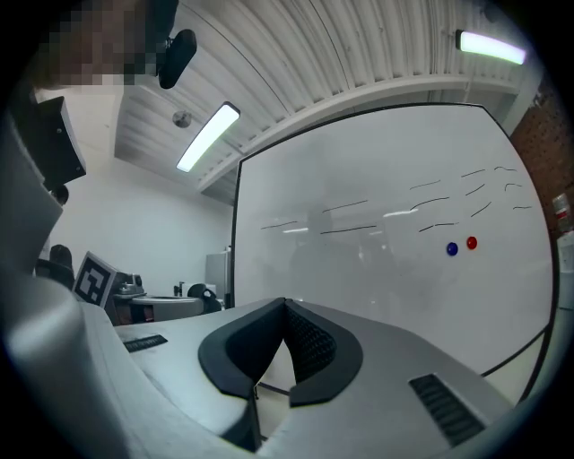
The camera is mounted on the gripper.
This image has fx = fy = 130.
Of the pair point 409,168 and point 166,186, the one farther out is point 166,186.
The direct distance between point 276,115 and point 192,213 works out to 7.7 ft.
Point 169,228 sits 6.5 ft from the camera.
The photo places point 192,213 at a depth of 7.9 ft.
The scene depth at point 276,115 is 4.9 ft.
